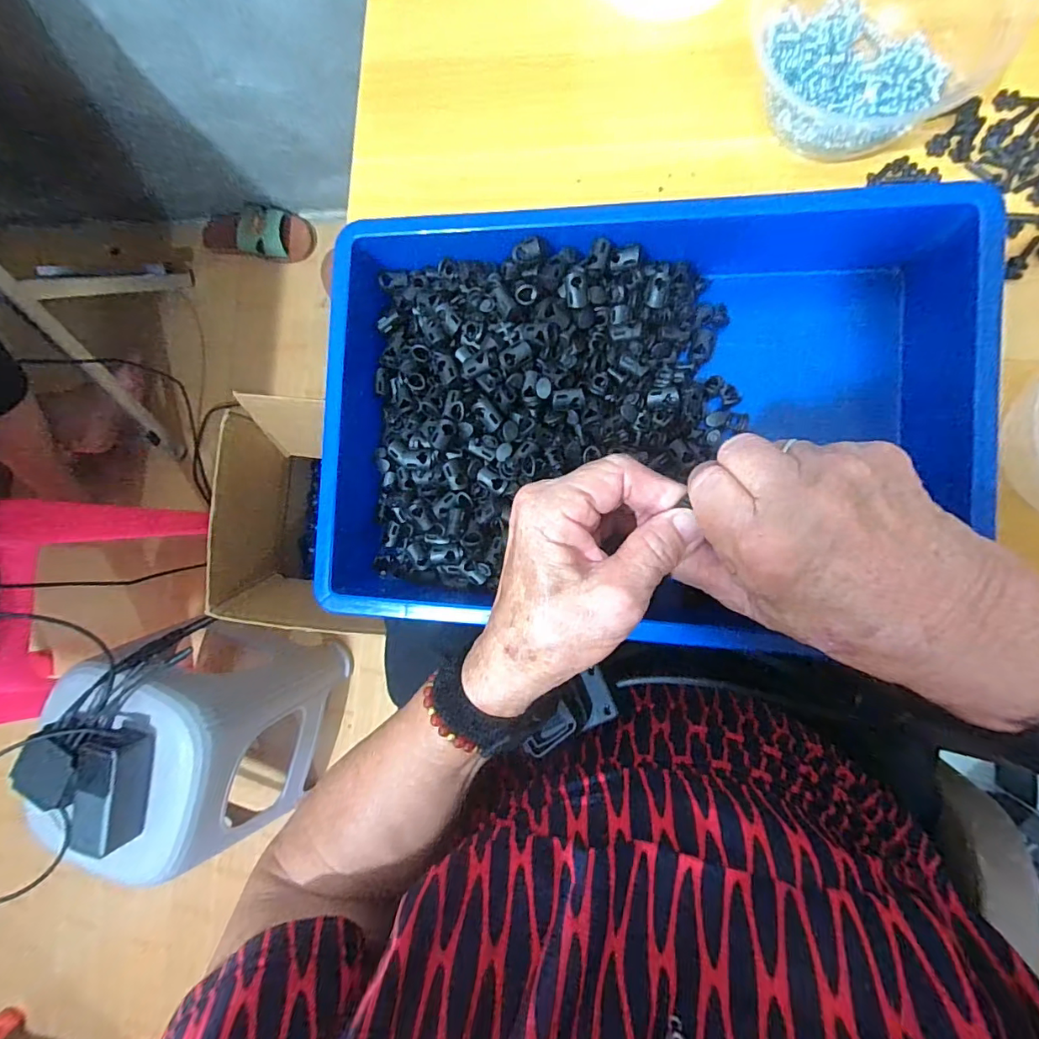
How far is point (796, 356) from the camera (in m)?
0.279
